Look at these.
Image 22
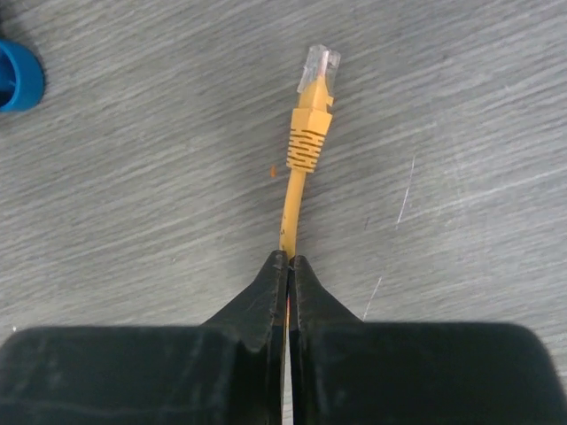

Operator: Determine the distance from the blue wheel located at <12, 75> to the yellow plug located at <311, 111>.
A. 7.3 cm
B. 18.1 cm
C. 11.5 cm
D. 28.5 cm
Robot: C. 11.5 cm
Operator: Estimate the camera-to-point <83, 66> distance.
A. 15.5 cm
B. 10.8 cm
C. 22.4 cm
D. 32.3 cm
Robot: A. 15.5 cm
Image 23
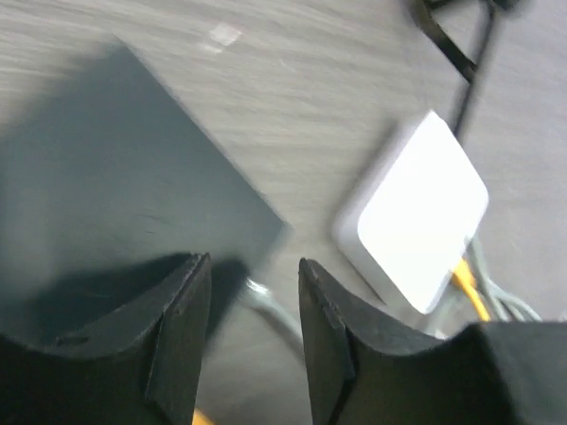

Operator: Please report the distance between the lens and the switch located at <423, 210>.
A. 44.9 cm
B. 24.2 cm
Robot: B. 24.2 cm
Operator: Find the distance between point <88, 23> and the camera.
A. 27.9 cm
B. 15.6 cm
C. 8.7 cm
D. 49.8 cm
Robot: B. 15.6 cm
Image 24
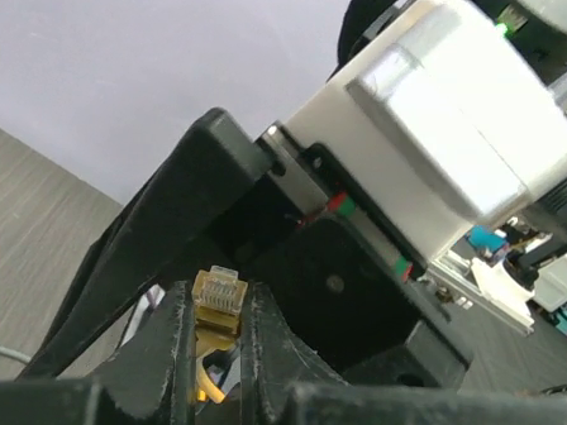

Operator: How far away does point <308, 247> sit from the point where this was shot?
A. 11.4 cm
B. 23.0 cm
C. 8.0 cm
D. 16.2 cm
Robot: D. 16.2 cm
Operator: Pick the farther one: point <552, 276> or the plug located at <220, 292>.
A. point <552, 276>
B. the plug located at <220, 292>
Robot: A. point <552, 276>
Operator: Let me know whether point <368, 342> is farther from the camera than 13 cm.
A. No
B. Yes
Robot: B. Yes
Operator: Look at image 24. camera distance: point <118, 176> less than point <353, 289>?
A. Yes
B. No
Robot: B. No
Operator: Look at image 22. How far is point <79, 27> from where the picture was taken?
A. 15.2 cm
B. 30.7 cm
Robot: A. 15.2 cm
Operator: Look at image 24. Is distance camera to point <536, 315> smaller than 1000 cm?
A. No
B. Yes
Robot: B. Yes
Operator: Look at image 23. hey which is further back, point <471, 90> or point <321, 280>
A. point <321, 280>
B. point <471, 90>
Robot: B. point <471, 90>
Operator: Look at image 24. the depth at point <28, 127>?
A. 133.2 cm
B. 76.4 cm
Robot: B. 76.4 cm
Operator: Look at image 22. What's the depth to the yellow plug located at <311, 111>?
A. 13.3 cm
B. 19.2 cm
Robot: A. 13.3 cm
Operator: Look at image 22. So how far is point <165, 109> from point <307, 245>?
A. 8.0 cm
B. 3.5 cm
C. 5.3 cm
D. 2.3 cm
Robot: A. 8.0 cm
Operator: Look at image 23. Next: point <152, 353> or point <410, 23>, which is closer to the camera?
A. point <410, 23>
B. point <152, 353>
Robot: B. point <152, 353>
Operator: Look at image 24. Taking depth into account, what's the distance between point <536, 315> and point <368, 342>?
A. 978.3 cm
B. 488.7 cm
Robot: B. 488.7 cm
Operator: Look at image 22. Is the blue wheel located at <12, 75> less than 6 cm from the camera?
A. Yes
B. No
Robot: B. No
